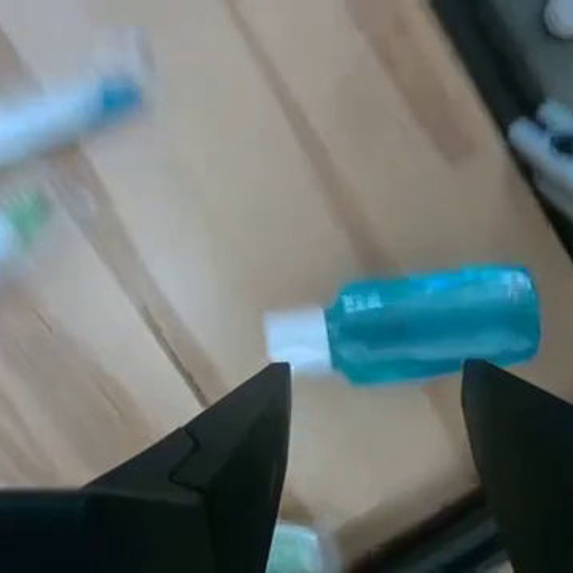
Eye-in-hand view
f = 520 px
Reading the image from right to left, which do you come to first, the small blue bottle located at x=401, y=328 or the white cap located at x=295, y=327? The small blue bottle.
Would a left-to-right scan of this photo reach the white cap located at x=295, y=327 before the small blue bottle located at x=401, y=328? Yes.
